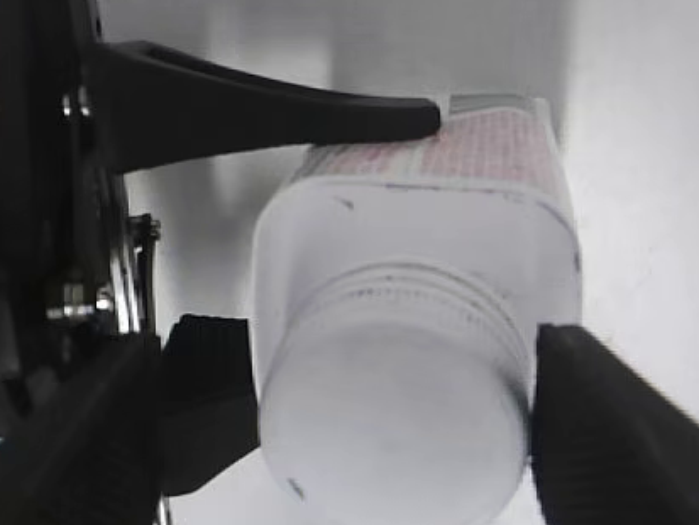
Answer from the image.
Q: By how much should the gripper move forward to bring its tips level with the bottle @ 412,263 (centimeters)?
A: 1.5 centimeters forward.
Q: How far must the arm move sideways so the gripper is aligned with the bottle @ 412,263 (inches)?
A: 0.4 inches to the right to line up with the bottle @ 412,263.
